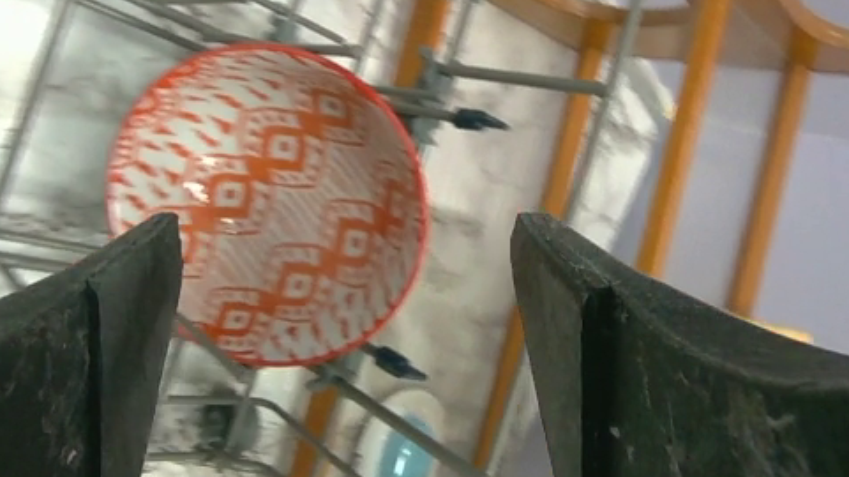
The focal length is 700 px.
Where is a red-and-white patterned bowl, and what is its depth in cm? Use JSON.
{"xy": [288, 172], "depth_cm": 28.8}
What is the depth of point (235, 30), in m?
0.33
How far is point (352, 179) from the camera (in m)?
0.28
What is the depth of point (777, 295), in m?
0.56
